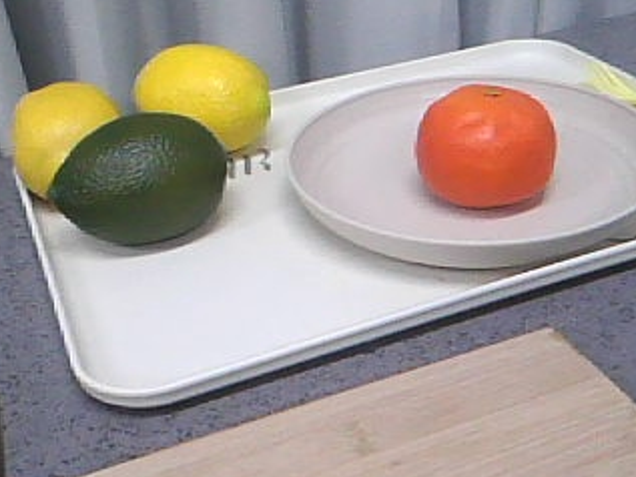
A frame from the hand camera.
Is the dark green lime too wide relative to a 60 mm gripper opening? (Y/N)
Y
In this photo, with respect to the tray seen at (261, 293), does the dark green lime appear left or right?
left
Vertical direction only, in the image: which way is the dark green lime from the tray seen at (261, 293), up or down?
up
